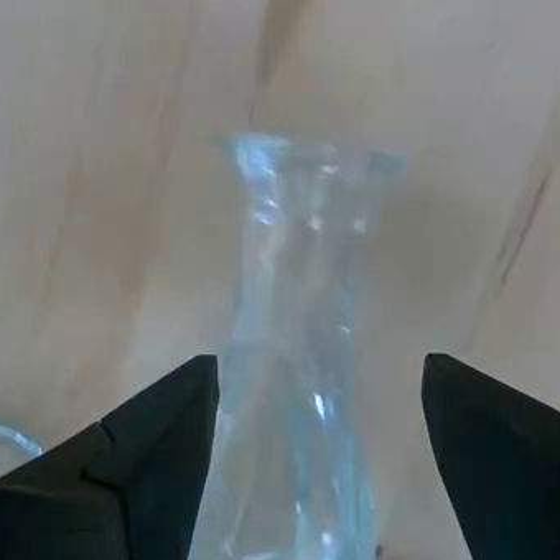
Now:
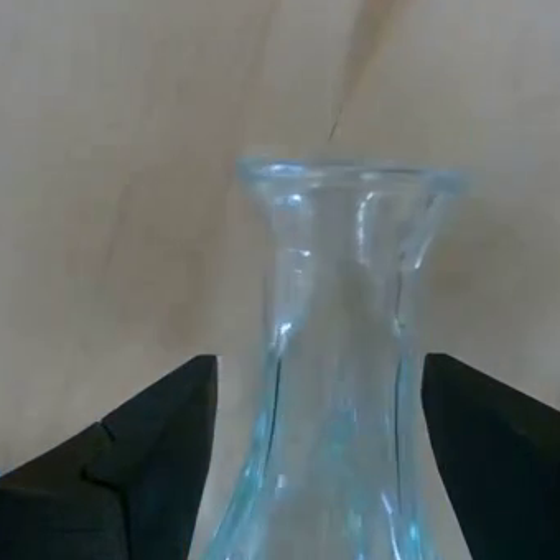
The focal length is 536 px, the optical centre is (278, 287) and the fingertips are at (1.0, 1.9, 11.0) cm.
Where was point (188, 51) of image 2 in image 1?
[126, 50]
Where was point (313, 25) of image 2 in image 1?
[230, 22]
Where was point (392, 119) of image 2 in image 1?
[301, 105]
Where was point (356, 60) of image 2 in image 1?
[266, 52]
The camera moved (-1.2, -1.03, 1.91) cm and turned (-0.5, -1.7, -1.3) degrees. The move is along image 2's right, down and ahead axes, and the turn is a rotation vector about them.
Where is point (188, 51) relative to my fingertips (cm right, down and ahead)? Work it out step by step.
In image 1: (126, 50)
Lens distortion: small
With the camera's turn undone = (126, 50) rotated by (0.5, 1.7, 1.3) degrees = (148, 43)
Disparity in x = 148 - 188 = -40 px
Pixels from centre = 148 - 278 = -130 px
Depth = (focal length * move right - pixels from centre * move ahead) / disparity = (536 * (-1.2) - (-130) * 1.91) / (-40) = (-643.2 - (-248.3)) / (-40) = -394.9 / (-40) = 9.9 cm
Right of the camera = (x - centre x) * depth / focal length = (188 - 278) * 9.9 / 536 = -1.7 cm
Down from the camera = (y - centre y) * depth / focal length = (51 - 287) * 9.9 / 536 = -4.4 cm
Offset = (right, down, depth) - fingertips = (-1.7, -4.4, 9.9) - (1.0, 1.9, 11.0) = (-2.7, -6.3, -1.1) cm
Is that point where the fingertips would close? no
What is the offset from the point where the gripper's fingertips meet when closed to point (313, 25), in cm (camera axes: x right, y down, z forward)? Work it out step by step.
In image 1: (230, 22)
Lens distortion: small
With the camera's turn undone = (230, 22) rotated by (0.5, 1.7, 1.3) degrees = (252, 16)
Disparity in x = 252 - 313 = -61 px
Pixels from centre = 252 - 278 = -26 px
Depth = (focal length * move right - pixels from centre * move ahead) / disparity = (536 * (-1.2) - (-26) * 1.91) / (-61) = (-643.2 - (-49.66)) / (-61) = -593.54 / (-61) = 9.7 cm
Right of the camera = (x - centre x) * depth / focal length = (313 - 278) * 9.7 / 536 = 0.6 cm
Down from the camera = (y - centre y) * depth / focal length = (25 - 287) * 9.7 / 536 = -4.7 cm
Offset = (right, down, depth) - fingertips = (0.6, -4.7, 9.7) - (1.0, 1.9, 11.0) = (-0.4, -6.6, -1.3) cm
Is that point where the fingertips would close? no
